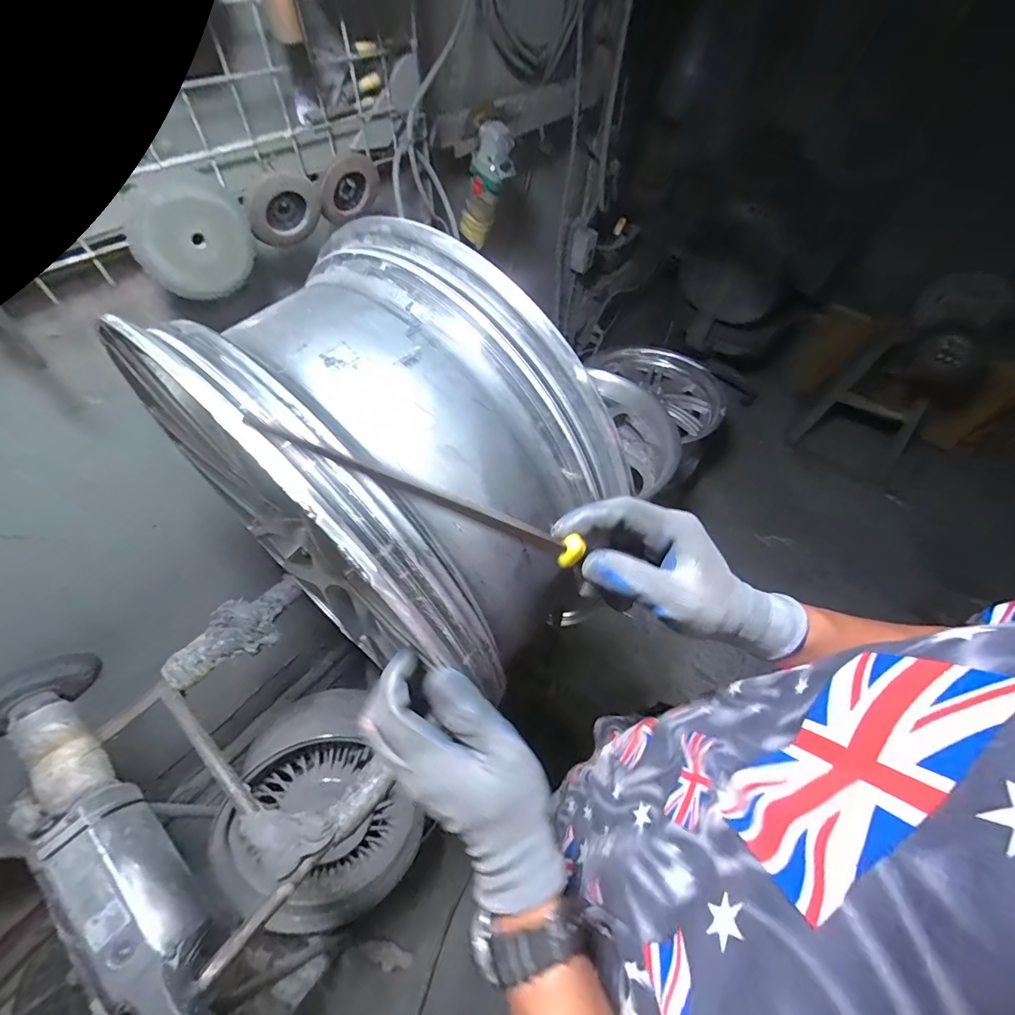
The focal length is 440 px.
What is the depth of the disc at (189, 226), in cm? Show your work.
Opposite edges: (190, 168), (190, 301)
Actual size ≈ 15.4 cm
Size in pixels = 301 − 168 = 133 px
Distance from the camera = focal length × actual size / size in pixels = 440 × 15.4 / 133 = 50.9 cm
